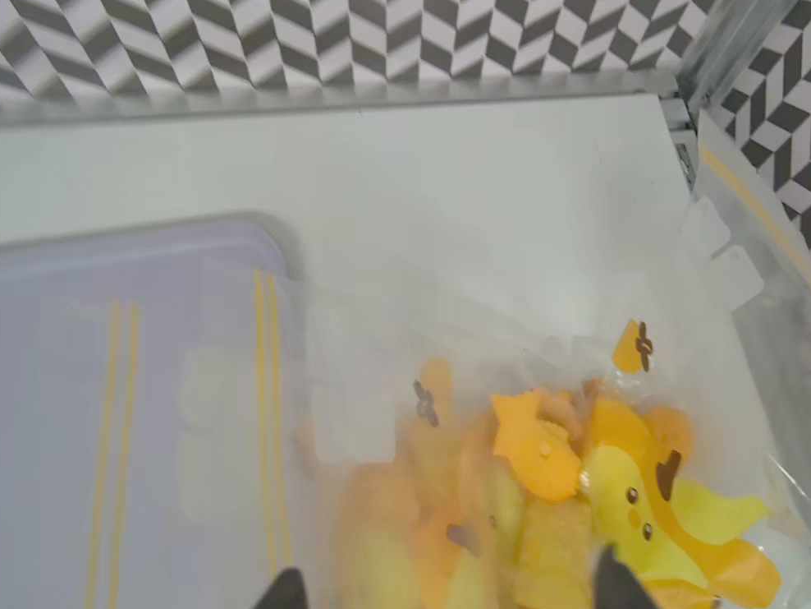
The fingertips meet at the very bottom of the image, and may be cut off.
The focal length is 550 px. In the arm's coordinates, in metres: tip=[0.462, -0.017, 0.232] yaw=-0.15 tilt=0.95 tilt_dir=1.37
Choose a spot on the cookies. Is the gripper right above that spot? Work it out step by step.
Cookies: pixel (532, 453)
Where the gripper would land: (384, 592)
Error right in the image ≈ 0.075 m
Error up in the image ≈ 0.062 m
Image right, in the arm's axes = (cos(yaw), sin(yaw)) = (cos(-0.15), sin(-0.15)) = (0.989, -0.149)
Image up, in the arm's axes = (-sin(yaw), cos(yaw)) = (0.149, 0.989)
Move = error right × image right + error up × image up = 0.075 × (0.989, -0.149) + 0.062 × (0.149, 0.989) = (0.083, 0.050) m
Goal = tip + move = (0.462, -0.017) + (0.083, 0.050) = (0.545, 0.033) m
Distance to move = √(0.083² + 0.050²) = 0.097 m
Lined up (within 0.02 m)? 0.097 ≥ 0.02, so no
